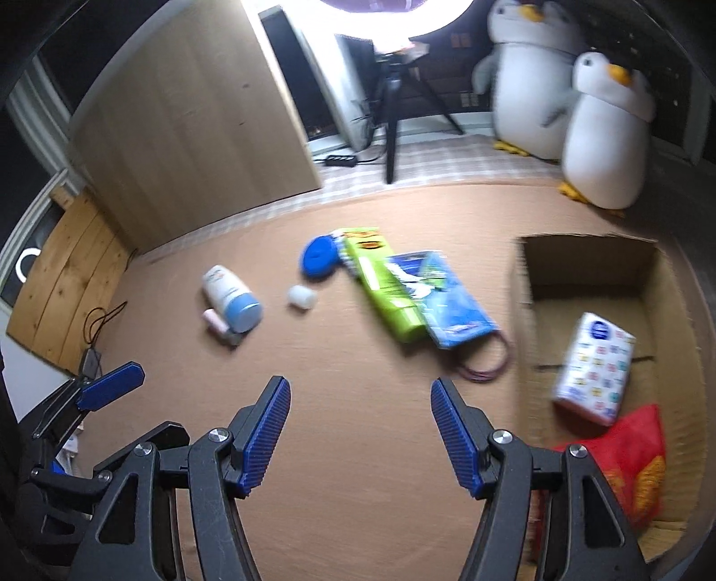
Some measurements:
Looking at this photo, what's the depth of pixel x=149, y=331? 37.6 centimeters.
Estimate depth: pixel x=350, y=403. That's 22.5 centimeters.
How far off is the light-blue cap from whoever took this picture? I'd say 28.1 centimeters.
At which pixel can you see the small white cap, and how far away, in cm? x=301, y=297, 28.5 centimeters
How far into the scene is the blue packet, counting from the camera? About 22.5 centimeters.
